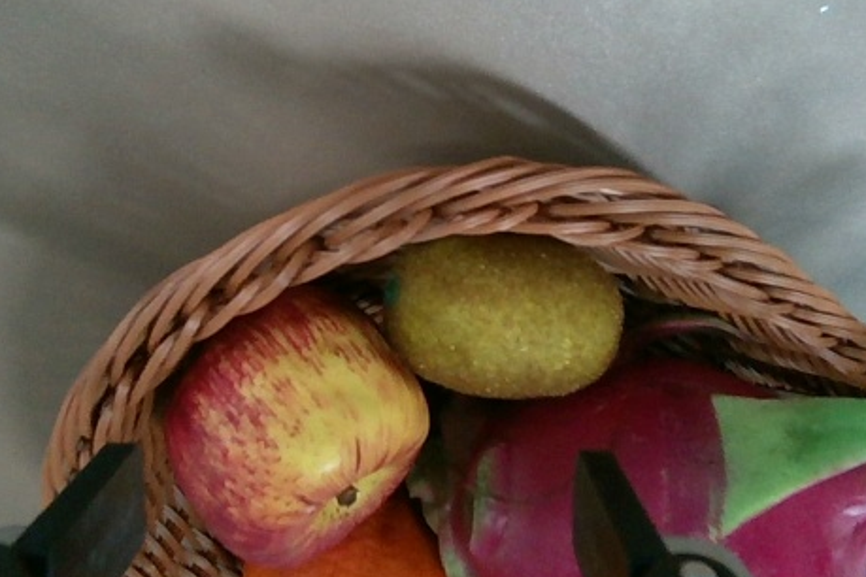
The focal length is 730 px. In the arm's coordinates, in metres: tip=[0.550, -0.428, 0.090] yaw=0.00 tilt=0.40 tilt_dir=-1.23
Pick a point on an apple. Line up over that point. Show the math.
Apple: pixel (299, 427)
Spot straight below the gripper: (353, 436)
Error right in the picture: about -0.013 m
Error up in the picture: about 0.004 m
Picture right, in the arm's axes = (cos(yaw), sin(yaw)) = (cos(0.00), sin(0.00)) = (1.000, 0.000)
Picture up, in the arm's axes = (-sin(yaw), cos(yaw)) = (0.000, 1.000)
Move = error right * picture right + error up * picture up = -0.013 * (1.000, 0.000) + 0.004 * (0.000, 1.000) = (-0.013, 0.004) m
Target = tip + move = (0.550, -0.428) + (-0.013, 0.004) = (0.537, -0.424) m
Distance to move = sqrt((-0.013)^2 + 0.004^2) = 0.014 m
Already lined up (within 0.02 m)? 0.014 < 0.02, so yes
